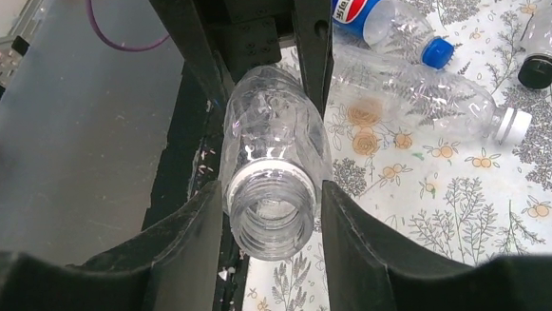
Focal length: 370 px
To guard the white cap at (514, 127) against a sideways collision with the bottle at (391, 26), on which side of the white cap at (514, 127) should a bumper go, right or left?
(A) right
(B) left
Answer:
B
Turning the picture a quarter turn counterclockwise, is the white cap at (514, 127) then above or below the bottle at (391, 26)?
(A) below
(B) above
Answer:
B
